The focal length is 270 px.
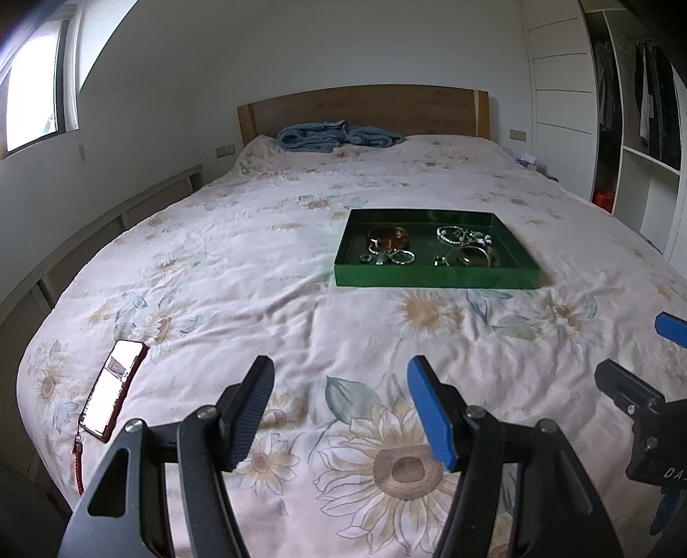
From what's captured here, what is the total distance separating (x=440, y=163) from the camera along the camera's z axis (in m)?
1.143

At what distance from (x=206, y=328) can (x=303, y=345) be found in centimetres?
14.0

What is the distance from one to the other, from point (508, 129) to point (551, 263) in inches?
78.41

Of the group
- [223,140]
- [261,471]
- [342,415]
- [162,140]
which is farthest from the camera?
[223,140]

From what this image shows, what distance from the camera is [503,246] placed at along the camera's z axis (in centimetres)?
42.4

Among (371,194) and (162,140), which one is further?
(162,140)

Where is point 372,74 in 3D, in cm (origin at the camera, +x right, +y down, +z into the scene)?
(21.0, -146.6, 149.3)

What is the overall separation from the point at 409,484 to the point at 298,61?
2.203 metres

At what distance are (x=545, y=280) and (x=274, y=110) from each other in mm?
1962

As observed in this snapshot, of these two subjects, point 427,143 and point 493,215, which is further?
point 427,143

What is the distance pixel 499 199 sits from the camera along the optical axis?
64.3 cm

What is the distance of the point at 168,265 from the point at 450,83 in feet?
6.836

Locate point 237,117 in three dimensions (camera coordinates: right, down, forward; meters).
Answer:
(-0.809, -1.250, 1.668)

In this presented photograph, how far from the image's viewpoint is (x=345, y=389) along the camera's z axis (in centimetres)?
23.1

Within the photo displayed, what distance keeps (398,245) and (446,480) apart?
36.4cm

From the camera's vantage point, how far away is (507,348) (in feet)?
0.784

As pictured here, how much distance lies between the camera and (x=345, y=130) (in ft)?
4.724

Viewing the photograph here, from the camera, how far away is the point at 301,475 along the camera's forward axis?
0.166 m

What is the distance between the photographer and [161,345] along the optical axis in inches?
11.57

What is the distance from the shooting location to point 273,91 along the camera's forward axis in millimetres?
1569

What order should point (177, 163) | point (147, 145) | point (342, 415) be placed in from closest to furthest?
1. point (342, 415)
2. point (147, 145)
3. point (177, 163)

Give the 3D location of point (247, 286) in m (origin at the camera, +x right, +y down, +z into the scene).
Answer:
(-0.145, 0.010, 0.385)
